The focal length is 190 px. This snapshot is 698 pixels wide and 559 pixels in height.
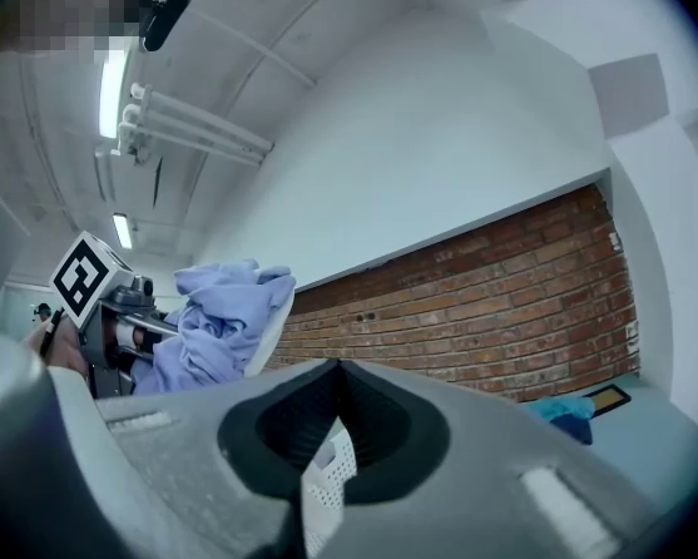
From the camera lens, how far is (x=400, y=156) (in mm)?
697

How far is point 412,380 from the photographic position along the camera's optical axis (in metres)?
0.084

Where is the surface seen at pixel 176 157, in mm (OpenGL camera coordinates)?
(-2089, 1464, -1493)

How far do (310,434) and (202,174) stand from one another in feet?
9.164

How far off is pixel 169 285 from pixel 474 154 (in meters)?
5.043

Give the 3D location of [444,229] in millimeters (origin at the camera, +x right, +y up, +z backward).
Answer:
(327, 165, -602)

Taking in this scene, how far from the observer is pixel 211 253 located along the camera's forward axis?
2.431 m

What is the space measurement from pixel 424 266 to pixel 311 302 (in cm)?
72.1

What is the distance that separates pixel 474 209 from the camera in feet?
1.766

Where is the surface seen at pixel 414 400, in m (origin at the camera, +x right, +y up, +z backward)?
(0.026, -0.048, -0.067)

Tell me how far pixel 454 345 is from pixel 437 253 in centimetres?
37.0

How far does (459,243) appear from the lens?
689mm

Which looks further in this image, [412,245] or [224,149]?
[224,149]

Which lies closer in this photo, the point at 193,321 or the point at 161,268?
the point at 193,321

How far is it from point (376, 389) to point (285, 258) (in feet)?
3.841

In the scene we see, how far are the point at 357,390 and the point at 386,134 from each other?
3.230ft

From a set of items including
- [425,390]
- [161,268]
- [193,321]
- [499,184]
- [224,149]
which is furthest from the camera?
[161,268]

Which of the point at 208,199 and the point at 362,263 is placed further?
the point at 208,199

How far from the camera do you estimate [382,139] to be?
74.9 cm

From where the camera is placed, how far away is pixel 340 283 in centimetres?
105.0

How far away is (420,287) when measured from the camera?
782mm

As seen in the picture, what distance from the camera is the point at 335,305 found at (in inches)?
41.94

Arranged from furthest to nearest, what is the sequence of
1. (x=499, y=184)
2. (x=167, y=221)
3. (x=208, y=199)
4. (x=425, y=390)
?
1. (x=167, y=221)
2. (x=208, y=199)
3. (x=499, y=184)
4. (x=425, y=390)
